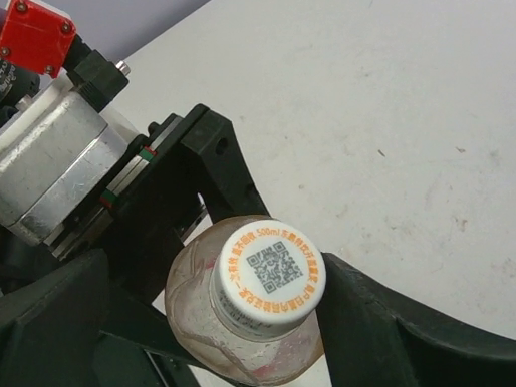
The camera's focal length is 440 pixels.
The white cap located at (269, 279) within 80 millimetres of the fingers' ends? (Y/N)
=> Y
